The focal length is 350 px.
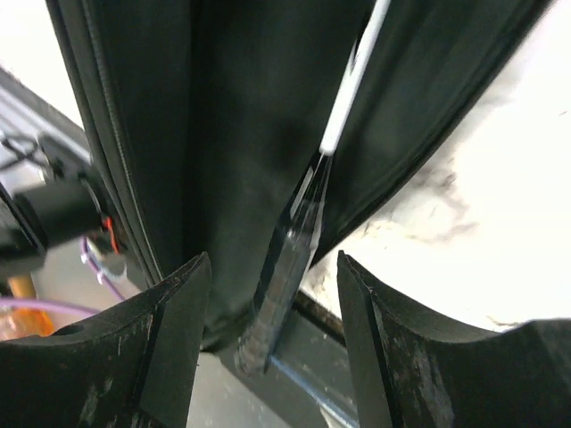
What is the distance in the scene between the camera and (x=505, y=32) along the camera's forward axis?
4.98 inches

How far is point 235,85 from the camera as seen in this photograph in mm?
207

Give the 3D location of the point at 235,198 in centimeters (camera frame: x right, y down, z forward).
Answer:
(-3.6, -1.2, 24.3)

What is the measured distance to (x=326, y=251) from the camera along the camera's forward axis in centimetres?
20.9

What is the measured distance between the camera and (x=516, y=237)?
151 mm

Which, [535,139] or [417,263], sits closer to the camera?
[535,139]

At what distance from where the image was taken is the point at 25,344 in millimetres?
45

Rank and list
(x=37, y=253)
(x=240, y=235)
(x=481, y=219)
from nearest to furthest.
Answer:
(x=481, y=219) → (x=240, y=235) → (x=37, y=253)

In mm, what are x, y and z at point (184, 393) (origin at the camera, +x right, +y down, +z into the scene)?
(-32, 55, 107)

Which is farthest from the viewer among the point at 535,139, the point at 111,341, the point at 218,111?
the point at 218,111

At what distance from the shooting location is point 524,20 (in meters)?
0.123

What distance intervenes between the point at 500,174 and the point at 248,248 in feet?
0.543

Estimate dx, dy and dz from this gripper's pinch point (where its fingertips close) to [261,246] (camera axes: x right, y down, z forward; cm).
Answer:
(-1.2, 0.2, 9.7)

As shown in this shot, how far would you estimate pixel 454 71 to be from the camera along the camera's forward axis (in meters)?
0.140

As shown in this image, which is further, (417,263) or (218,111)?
(218,111)

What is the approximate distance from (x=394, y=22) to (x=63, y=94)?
0.324m

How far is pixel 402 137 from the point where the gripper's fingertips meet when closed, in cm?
8.1

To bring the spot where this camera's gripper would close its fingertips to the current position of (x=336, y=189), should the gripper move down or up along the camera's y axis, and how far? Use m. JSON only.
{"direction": "up", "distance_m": 0.034}

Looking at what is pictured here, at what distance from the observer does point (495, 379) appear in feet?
0.136

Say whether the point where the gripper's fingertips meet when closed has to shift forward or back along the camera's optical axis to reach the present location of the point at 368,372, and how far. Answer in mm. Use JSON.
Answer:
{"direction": "back", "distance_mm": 58}

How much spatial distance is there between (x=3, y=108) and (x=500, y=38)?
1.731ft

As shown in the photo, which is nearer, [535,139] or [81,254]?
[535,139]

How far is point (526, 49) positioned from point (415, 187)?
0.224ft

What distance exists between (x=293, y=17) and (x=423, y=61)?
69mm

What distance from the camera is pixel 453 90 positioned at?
0.466 ft

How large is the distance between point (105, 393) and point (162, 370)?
0.028 metres

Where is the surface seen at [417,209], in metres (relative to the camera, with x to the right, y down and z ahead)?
(0.064, -0.003, 0.172)
